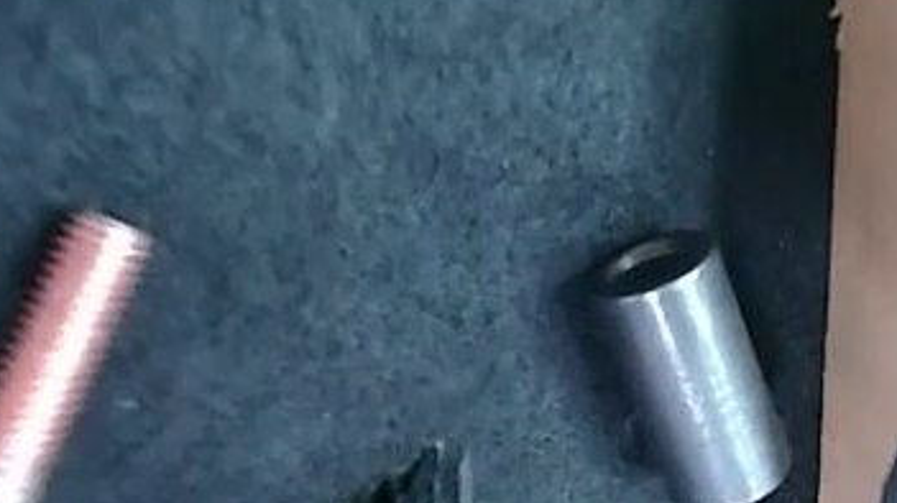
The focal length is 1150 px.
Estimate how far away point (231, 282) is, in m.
0.150
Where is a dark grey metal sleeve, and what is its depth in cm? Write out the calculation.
Location: (673, 320)
Endpoints: (634, 395), (752, 352)
Apparent span = √((752 - 634)² + (395 - 352)²) = 126 px
Actual span ≈ 1.9 cm
Distance = focal length × actual span / apparent span = 1150 × 1.9 / 126 = 17.3 cm
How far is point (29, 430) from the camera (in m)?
0.139
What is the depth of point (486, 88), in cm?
15.7
